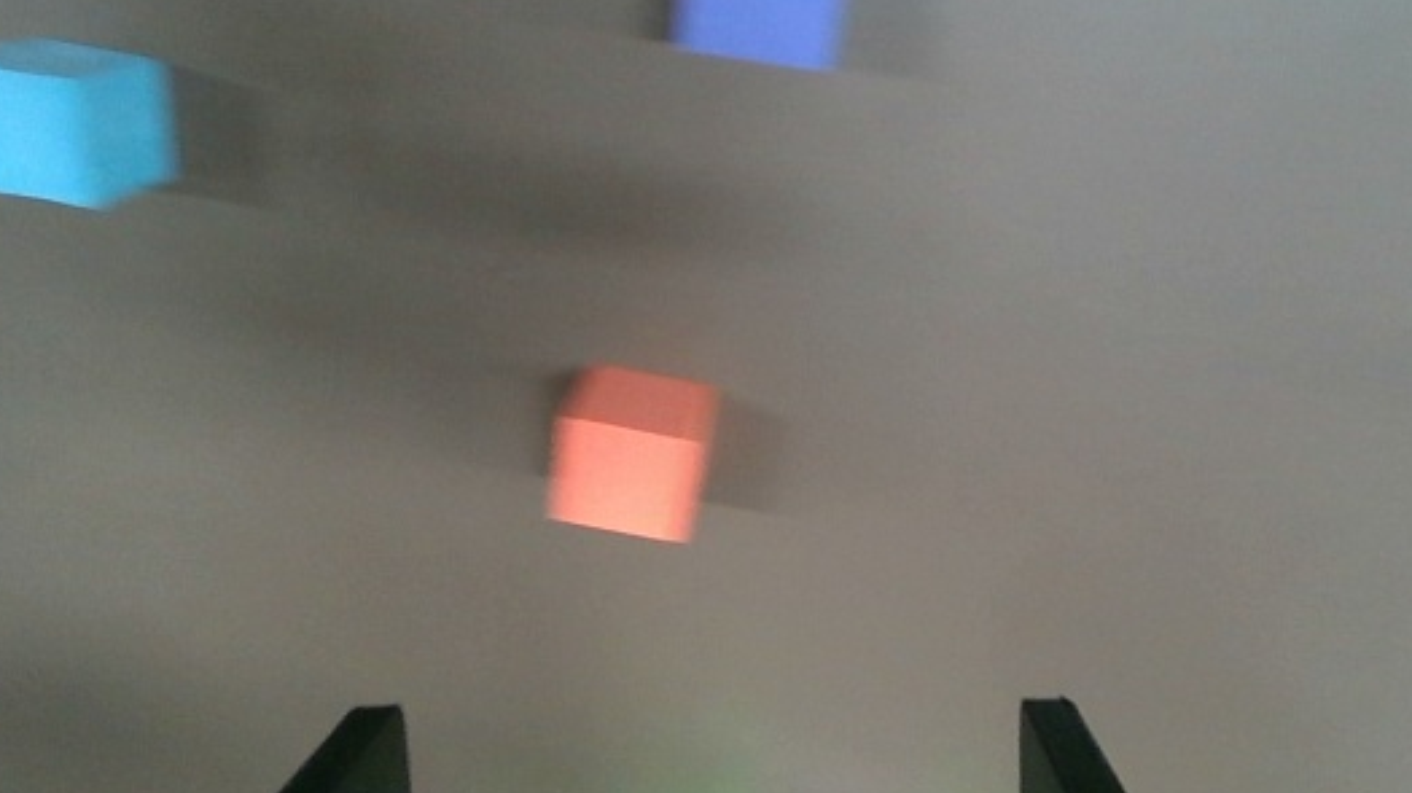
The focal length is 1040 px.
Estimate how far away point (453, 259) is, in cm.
53.7
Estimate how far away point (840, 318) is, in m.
0.531
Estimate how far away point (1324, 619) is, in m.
0.577
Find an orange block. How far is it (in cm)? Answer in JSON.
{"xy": [630, 450], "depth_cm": 50.9}
